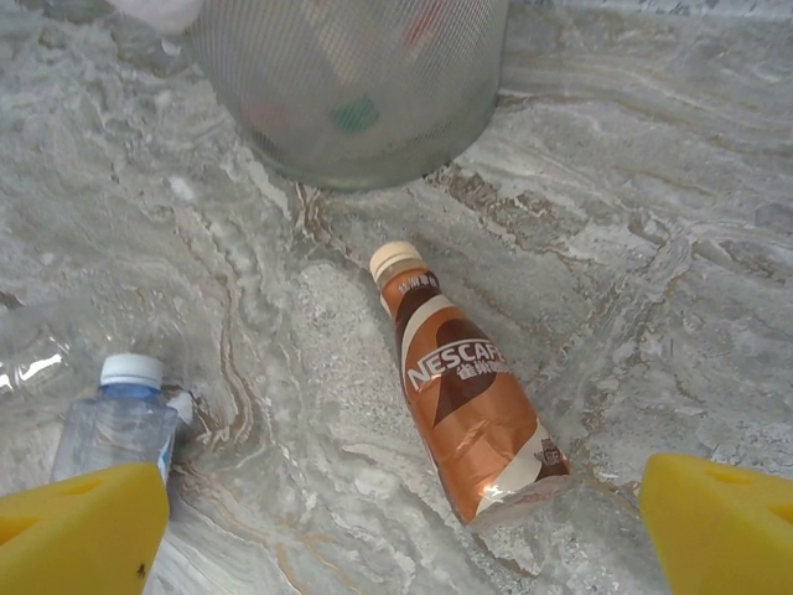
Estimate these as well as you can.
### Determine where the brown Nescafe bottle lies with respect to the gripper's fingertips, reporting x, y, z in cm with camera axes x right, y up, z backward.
[3.9, -3.0, -11.2]

